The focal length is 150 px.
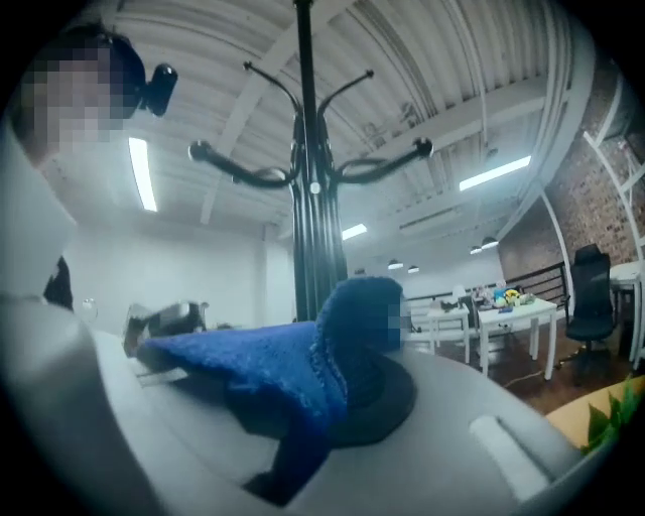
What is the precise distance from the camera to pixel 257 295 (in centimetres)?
311.2

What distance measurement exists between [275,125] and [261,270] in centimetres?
282.4

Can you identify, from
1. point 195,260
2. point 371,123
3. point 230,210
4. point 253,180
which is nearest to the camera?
point 253,180

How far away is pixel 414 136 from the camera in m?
1.385

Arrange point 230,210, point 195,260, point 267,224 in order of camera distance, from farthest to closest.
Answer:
point 267,224 → point 230,210 → point 195,260

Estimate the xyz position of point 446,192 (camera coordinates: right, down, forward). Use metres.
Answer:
(2.575, -1.313, 2.593)

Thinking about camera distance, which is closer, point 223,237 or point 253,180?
point 253,180

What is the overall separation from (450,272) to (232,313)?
6.812 m

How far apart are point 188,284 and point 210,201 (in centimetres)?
157.2

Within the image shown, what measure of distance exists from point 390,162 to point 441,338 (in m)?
3.686

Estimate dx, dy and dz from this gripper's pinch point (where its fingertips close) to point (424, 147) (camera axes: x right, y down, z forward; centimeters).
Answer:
(10.6, -16.1, 1.1)

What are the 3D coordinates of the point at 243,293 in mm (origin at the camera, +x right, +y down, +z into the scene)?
(-1722, 818, 2907)

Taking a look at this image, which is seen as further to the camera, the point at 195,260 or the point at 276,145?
the point at 195,260

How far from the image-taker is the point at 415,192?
2706mm

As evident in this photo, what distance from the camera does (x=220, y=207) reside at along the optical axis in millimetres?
2620

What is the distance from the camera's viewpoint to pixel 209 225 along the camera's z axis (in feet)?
8.604

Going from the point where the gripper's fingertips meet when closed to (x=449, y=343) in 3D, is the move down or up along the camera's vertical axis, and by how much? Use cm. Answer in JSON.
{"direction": "down", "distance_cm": 167.7}

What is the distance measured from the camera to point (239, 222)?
10.215ft

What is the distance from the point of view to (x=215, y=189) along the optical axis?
1.722m

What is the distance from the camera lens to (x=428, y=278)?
5.237m

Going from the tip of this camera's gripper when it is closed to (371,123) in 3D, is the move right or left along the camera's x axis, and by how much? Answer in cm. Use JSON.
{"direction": "right", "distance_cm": 53.4}

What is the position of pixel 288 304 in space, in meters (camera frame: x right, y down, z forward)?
(-0.905, 1.231, 3.572)

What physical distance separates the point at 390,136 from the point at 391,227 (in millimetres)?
2479

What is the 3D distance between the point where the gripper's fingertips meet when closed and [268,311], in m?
3.559

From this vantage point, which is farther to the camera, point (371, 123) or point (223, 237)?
point (223, 237)

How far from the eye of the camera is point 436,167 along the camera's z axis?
2003 mm

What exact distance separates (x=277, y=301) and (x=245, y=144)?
3.113 metres
